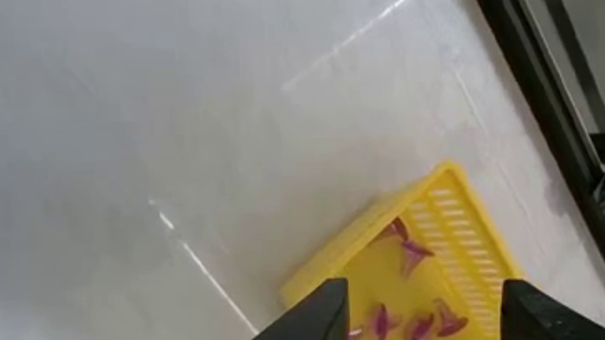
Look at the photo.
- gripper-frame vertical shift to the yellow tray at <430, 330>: Down 12.7 cm.
